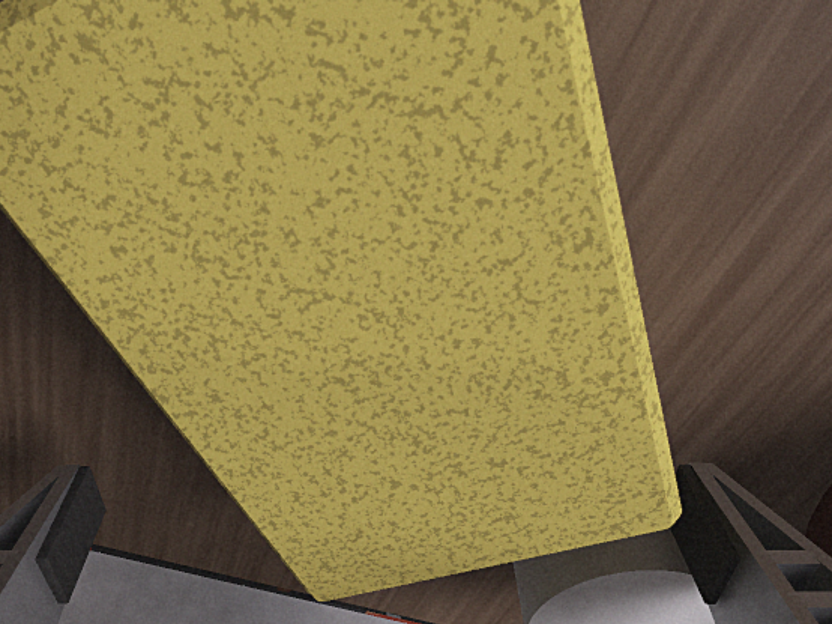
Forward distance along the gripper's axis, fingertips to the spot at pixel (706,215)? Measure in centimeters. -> 1.4 cm
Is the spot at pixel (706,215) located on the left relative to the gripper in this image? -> no
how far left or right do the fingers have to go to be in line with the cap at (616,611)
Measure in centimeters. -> 4.4 cm right
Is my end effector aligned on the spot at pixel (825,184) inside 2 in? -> no
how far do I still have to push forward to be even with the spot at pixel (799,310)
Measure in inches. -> 0.5 in
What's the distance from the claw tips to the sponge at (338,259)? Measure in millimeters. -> 62 mm
